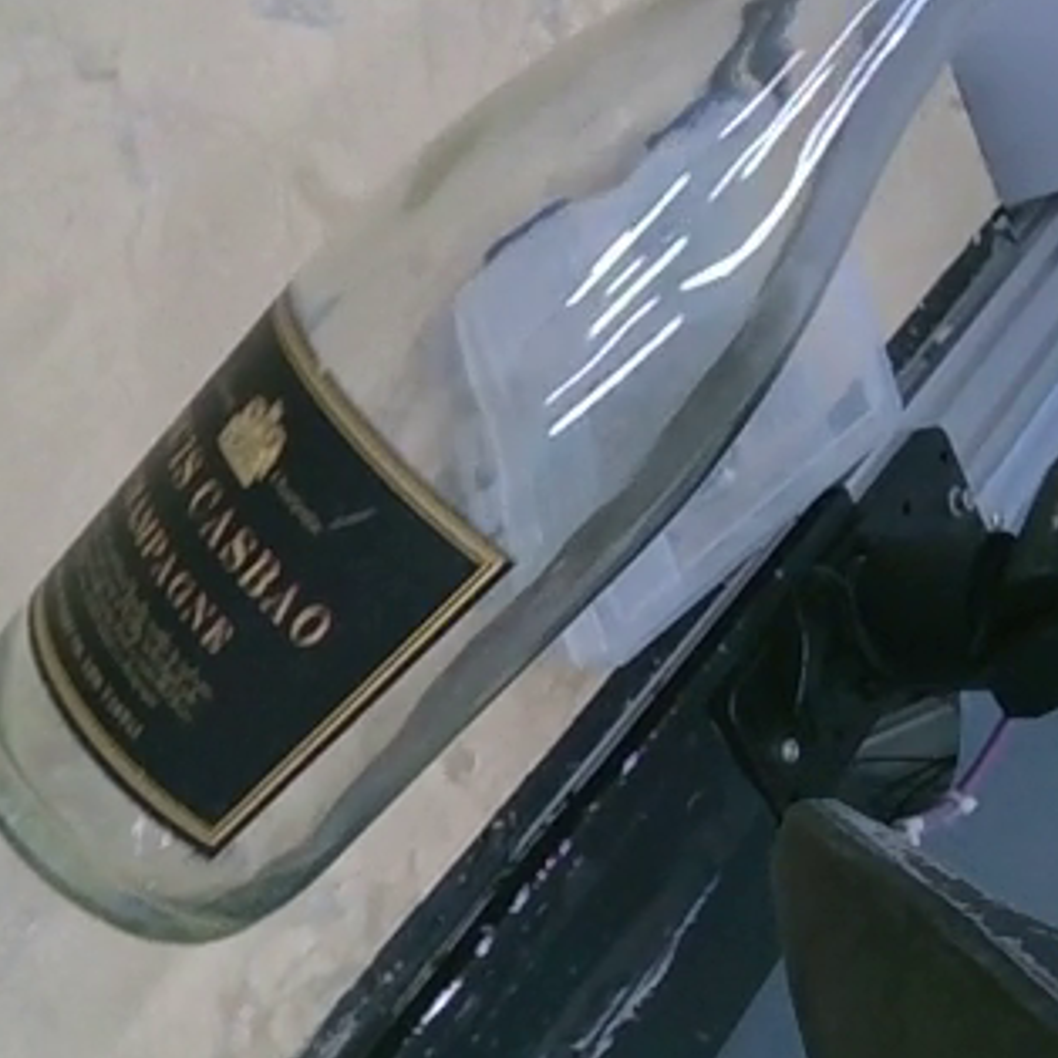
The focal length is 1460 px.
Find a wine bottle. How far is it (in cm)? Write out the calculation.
Pixel: (480, 402)
Edges: (372, 205), (683, 499)
Apparent size = √((683 - 372)² + (499 - 205)²) = 428 px
Physical size ≈ 7.5 cm
Depth = focal length · physical size / apparent size = 1460 · 7.5 / 428 = 25.6 cm
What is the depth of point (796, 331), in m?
0.26
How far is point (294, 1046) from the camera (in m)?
0.42
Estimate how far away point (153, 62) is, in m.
0.41
